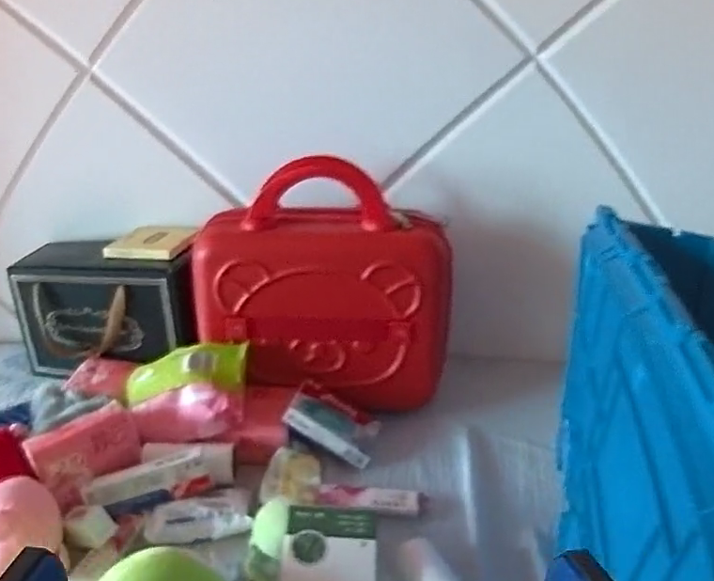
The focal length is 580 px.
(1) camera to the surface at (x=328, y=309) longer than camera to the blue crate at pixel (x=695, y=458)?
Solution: Yep.
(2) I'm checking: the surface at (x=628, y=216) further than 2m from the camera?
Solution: Nope.
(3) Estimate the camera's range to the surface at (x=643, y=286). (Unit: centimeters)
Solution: ~33.7cm.
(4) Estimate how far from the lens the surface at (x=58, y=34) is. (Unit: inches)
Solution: ~27.1in.
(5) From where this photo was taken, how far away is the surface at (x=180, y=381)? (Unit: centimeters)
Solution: ~59.8cm.
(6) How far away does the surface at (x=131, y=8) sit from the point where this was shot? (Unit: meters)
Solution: ~0.676m.
